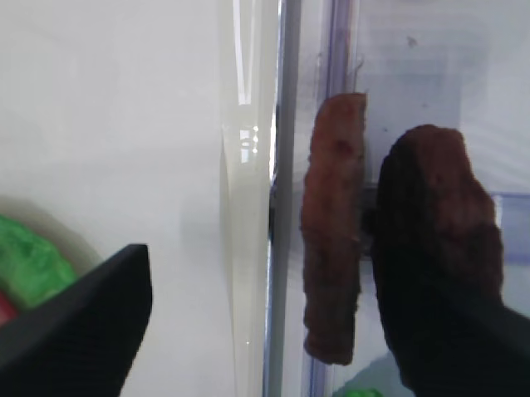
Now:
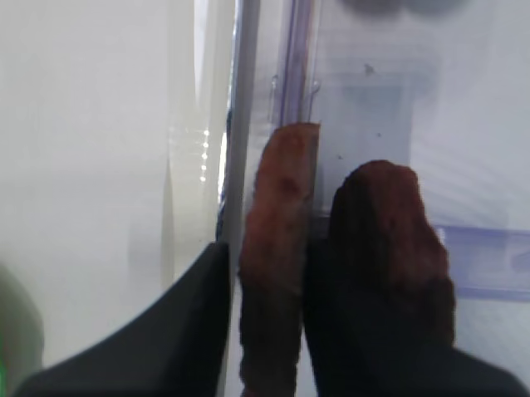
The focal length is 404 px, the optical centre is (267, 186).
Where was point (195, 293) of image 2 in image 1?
on the gripper
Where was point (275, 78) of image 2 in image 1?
[319, 56]
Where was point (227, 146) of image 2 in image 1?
[276, 125]
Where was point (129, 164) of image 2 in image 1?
[188, 146]
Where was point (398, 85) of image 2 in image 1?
[442, 55]
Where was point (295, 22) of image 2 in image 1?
[337, 1]
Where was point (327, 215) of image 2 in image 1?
[375, 185]
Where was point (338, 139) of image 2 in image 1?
[383, 112]
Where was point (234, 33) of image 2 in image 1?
[279, 17]
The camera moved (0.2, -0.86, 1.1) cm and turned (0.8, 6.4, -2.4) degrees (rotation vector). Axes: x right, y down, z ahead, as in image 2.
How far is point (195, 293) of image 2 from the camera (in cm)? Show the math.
In image 1: it moves with the camera, so can't triangulate
Depth ≈ 8.8 cm
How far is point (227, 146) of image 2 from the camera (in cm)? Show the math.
In image 1: (276, 125)
Lens distortion: small
Corrected for the turn = (276, 125) rotated by (-0.8, -6.4, 2.4) degrees = (233, 130)
Disparity in y = 130 - 146 = -16 px
Pixels from centre = 130 - 186 = -56 px
Depth = (focal length * move down - pixels from centre * move ahead) / disparity = (404 * (-0.86) - (-56) * 1.1) / (-16) = (-347.44 - (-61.6)) / (-16) = -285.84 / (-16) = 17.9 cm
